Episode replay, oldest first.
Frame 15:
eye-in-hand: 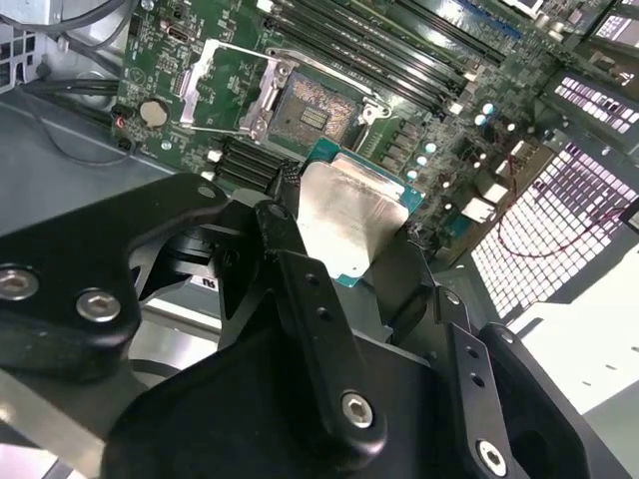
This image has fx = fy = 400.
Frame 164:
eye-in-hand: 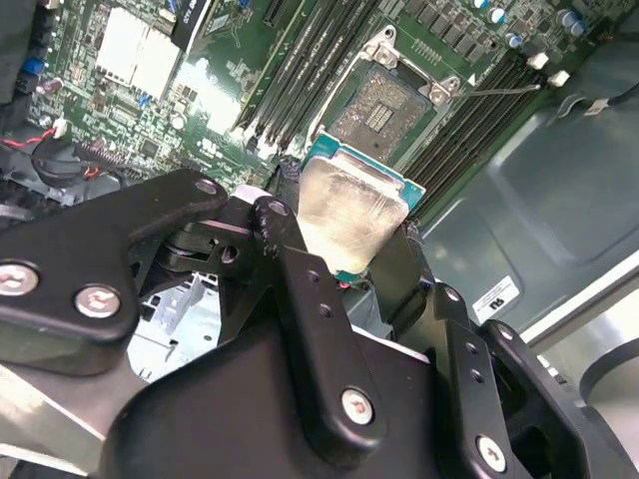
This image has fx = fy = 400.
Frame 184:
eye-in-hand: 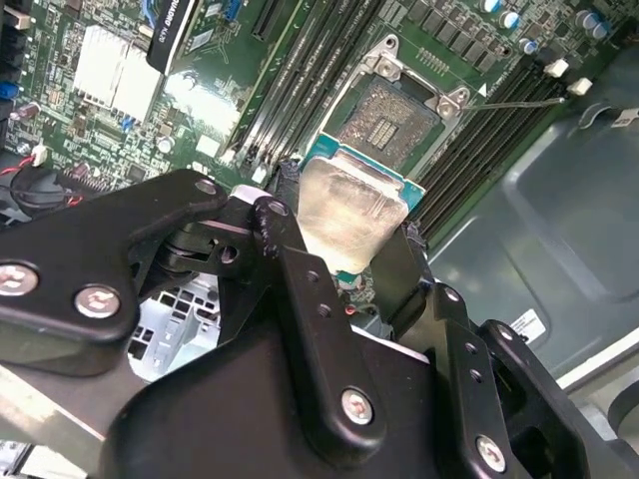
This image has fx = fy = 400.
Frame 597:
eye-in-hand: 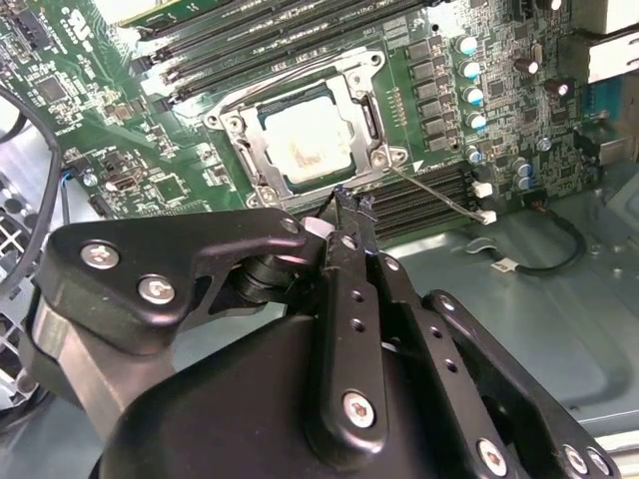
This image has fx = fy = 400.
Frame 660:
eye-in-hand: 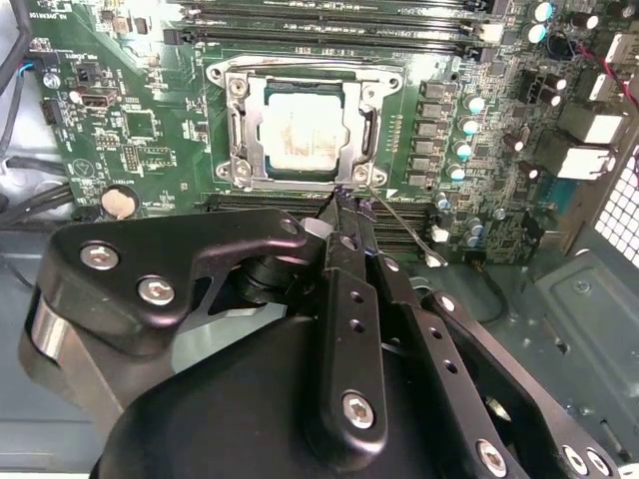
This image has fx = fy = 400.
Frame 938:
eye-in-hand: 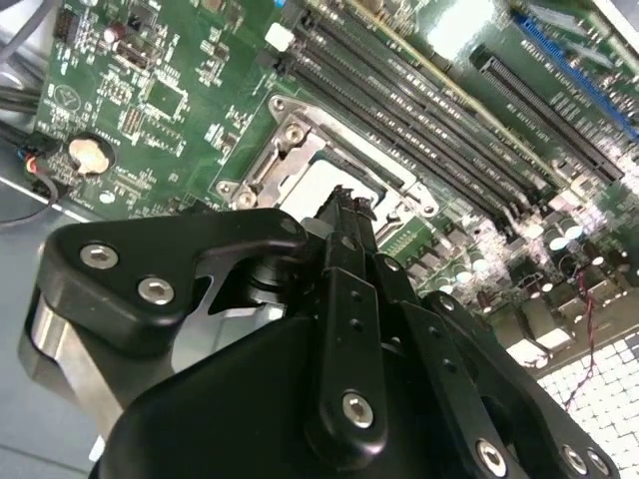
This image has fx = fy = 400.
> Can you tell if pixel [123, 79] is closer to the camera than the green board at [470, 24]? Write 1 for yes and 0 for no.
0
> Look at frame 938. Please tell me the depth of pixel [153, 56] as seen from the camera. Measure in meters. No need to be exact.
0.17
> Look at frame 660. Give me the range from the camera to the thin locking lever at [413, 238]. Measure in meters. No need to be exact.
0.26
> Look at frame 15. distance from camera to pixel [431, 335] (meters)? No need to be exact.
0.10
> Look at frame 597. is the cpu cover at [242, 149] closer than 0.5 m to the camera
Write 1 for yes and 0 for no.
1
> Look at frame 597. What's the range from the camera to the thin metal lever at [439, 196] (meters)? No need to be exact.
0.25
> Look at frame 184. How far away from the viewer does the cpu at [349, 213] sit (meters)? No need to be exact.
0.15
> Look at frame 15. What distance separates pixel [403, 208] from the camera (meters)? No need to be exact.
0.15
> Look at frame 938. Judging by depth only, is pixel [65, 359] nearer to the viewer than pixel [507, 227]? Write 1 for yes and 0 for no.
1
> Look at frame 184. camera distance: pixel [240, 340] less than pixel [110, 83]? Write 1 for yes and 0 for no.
1
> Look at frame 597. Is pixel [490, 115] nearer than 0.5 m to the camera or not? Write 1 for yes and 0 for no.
1
